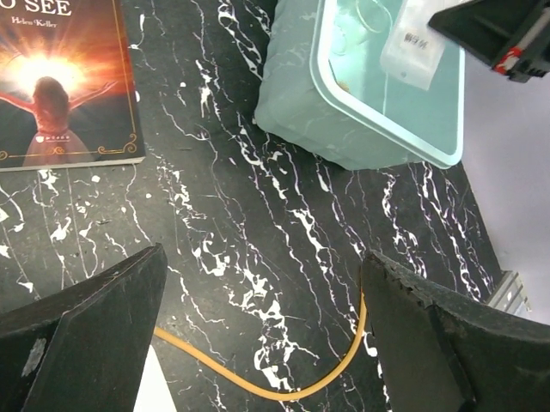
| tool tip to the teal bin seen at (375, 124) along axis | 18.9 cm |
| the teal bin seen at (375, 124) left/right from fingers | Right 10.0 cm |
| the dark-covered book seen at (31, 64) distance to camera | 30.3 cm |
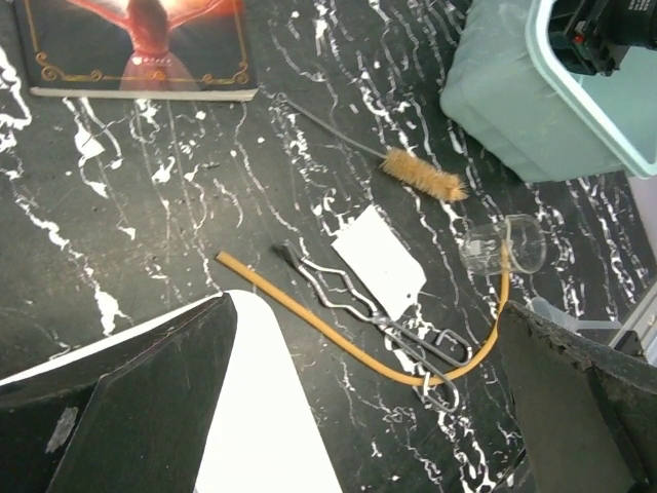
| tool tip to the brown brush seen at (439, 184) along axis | 24.9 cm |
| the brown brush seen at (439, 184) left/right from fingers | Right 7.1 cm |
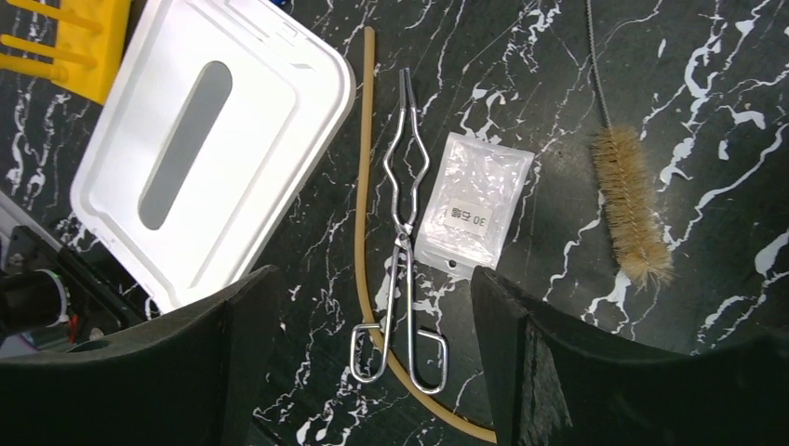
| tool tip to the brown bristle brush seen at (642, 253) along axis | 5.2 cm |
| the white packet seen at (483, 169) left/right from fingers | Right 7.0 cm |
